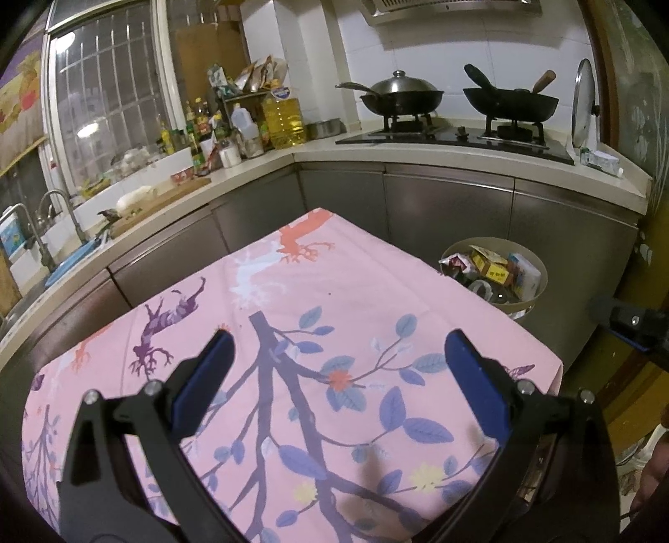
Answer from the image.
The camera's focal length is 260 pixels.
Looking from the camera, how much further away is the bin at (540, 288) than the surface at (440, 351)? Roughly is fine. Write numbers in words.
=> Eight centimetres.
Quick one: depth of the desk at (293, 284)? Roughly is fine. Write numbers in words.
=> Forty-three centimetres.
Distance of the surface at (212, 153) from the lens? Roughly is fine. Write numbers in words.
=> Ninety-nine centimetres.
Measure how far the surface at (470, 162) and the desk at (293, 284) are from each other. Roughly is fine. Write numbers in words.
=> Forty-nine centimetres.
